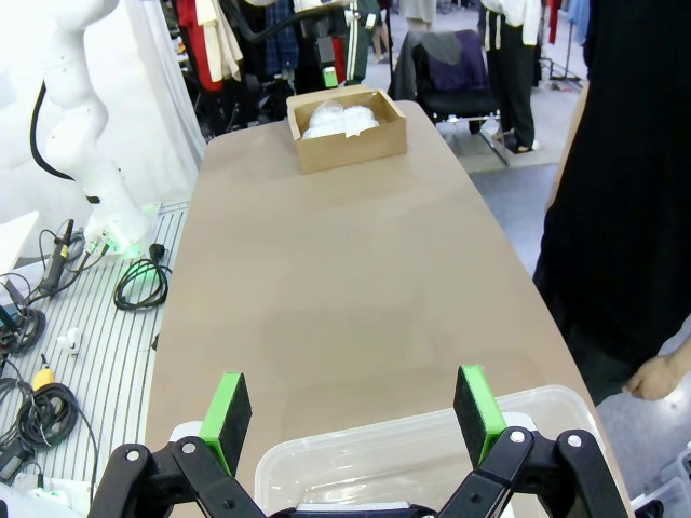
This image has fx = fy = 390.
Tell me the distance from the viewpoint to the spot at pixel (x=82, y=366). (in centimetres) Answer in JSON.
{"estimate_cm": 70.9}
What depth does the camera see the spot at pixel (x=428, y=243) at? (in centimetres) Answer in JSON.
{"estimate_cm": 65.0}
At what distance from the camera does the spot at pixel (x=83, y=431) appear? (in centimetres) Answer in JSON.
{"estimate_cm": 60.1}
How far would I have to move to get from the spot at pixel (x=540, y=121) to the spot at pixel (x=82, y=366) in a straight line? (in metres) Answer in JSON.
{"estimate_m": 3.240}
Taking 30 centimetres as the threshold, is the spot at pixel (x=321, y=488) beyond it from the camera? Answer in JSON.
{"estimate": true}
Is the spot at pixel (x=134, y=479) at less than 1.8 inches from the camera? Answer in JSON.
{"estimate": false}
